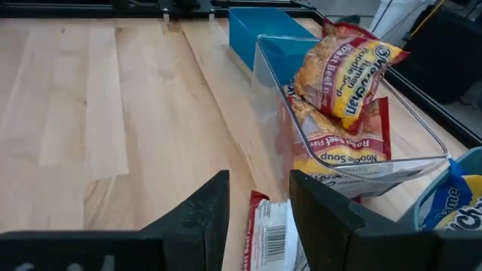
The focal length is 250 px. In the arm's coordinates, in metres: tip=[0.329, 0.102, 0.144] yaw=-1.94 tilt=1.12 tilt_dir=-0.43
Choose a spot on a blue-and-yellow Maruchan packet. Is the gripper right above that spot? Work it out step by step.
Blue-and-yellow Maruchan packet: pixel (450, 209)
Going straight down, the gripper lands: below the image
Error right in the image: about 0.169 m
Error up in the image: about 0.030 m
Image right, in the arm's axes = (cos(yaw), sin(yaw)) = (cos(-1.94), sin(-1.94)) = (-0.361, -0.933)
Image up, in the arm's axes = (-sin(yaw), cos(yaw)) = (0.933, -0.361)
Move = error right * image right + error up * image up = 0.169 * (-0.361, -0.933) + 0.030 * (0.933, -0.361) = (-0.033, -0.169) m
Goal = tip + move = (0.329, 0.102) + (-0.033, -0.169) = (0.296, -0.067) m
Length of the move = sqrt((-0.033)^2 + (-0.169)^2) = 0.172 m
Lined up (within 0.02 m)? 0.172 >= 0.02, so no
